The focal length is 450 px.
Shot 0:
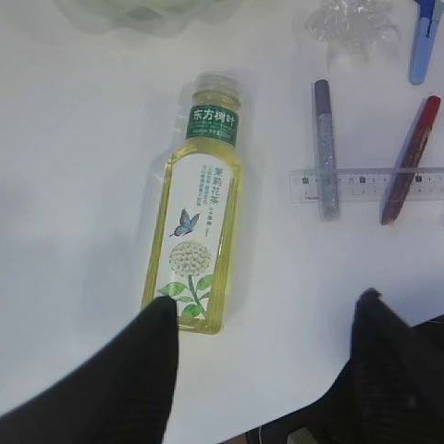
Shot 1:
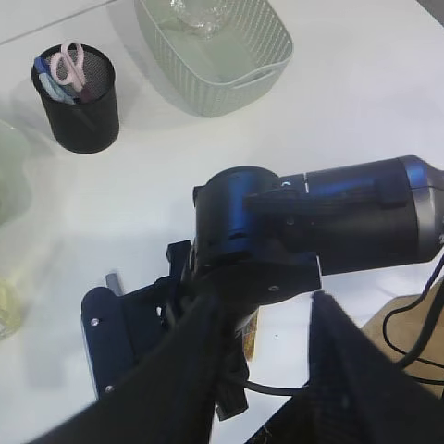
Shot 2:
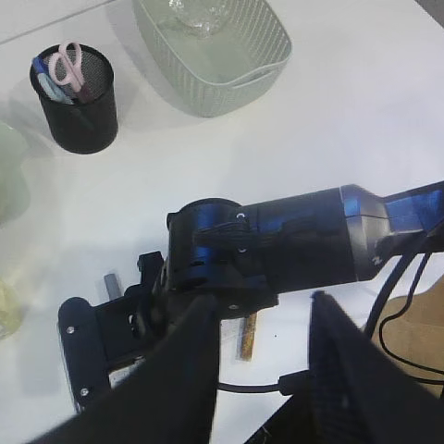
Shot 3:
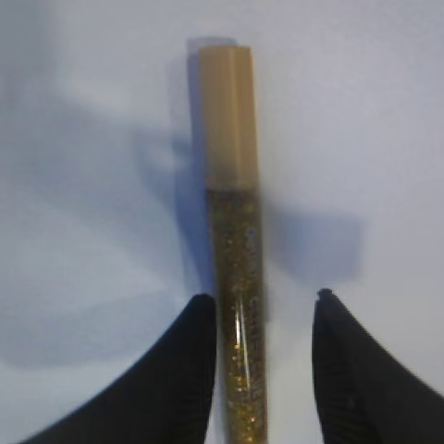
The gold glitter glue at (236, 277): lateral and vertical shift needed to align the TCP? 8 millimetres to the left, then 12 millimetres up.
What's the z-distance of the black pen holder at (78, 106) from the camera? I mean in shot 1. 480 millimetres.
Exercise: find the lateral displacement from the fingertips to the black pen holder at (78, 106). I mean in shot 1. 193 millimetres to the left.
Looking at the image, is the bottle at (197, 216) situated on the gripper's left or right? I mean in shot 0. Left.
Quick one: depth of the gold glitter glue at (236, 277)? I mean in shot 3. 120 millimetres.
